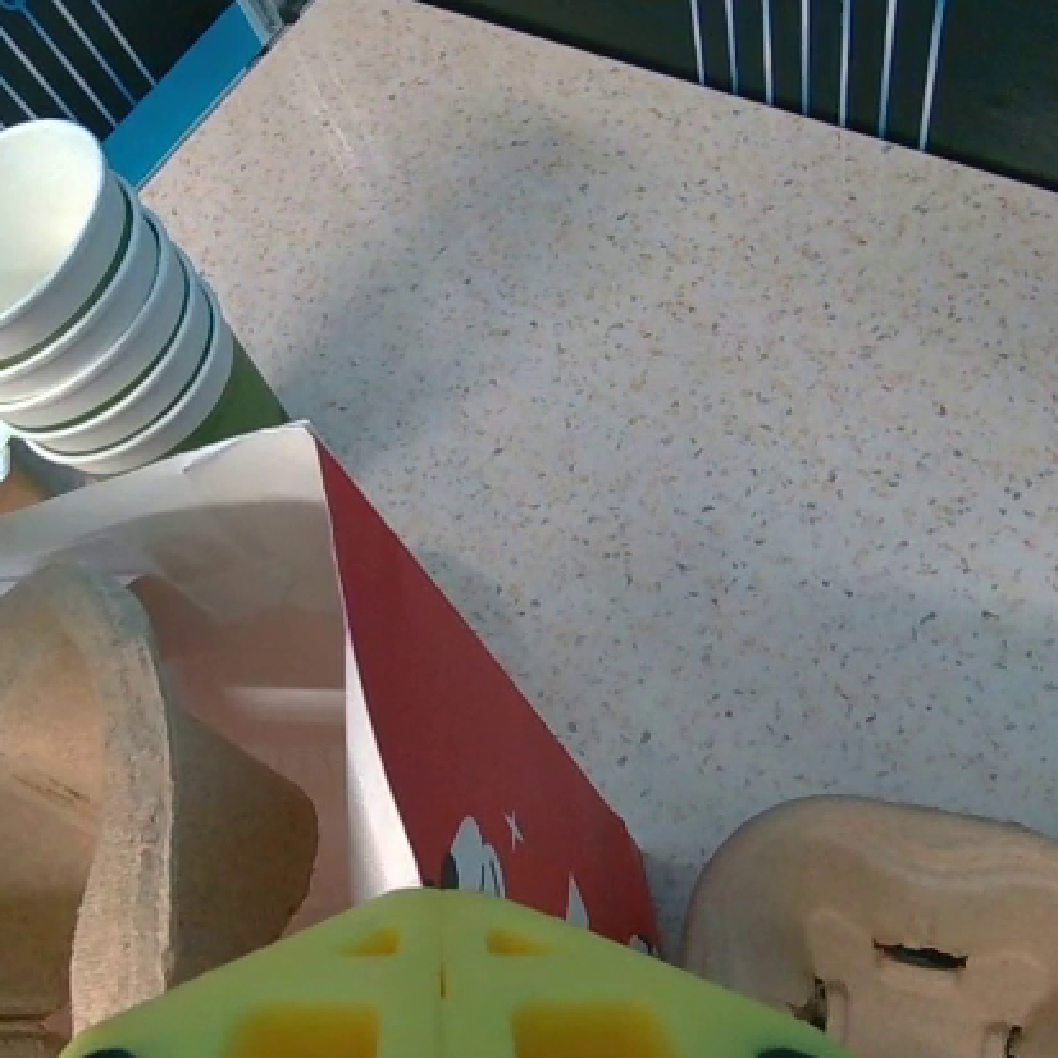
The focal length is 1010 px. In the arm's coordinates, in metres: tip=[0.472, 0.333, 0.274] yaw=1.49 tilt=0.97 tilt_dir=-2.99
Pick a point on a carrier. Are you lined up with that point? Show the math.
Carrier: pixel (42, 815)
Spot straight below the gripper: (705, 1039)
Error right in the picture: about -0.082 m
Error up in the picture: about 0.027 m
Picture right, in the arm's axes = (cos(yaw), sin(yaw)) = (cos(1.49), sin(1.49)) = (0.081, 0.997)
Picture up, in the arm's axes = (-sin(yaw), cos(yaw)) = (-0.997, 0.081)
Move = error right * picture right + error up * picture up = -0.082 * (0.081, 0.997) + 0.027 * (-0.997, 0.081) = (-0.034, -0.080) m
Goal = tip + move = (0.472, 0.333) + (-0.034, -0.080) = (0.438, 0.253) m
Distance to move = sqrt((-0.034)^2 + (-0.080)^2) = 0.087 m
Lined up (within 0.02 m)? 0.087 >= 0.02, so no
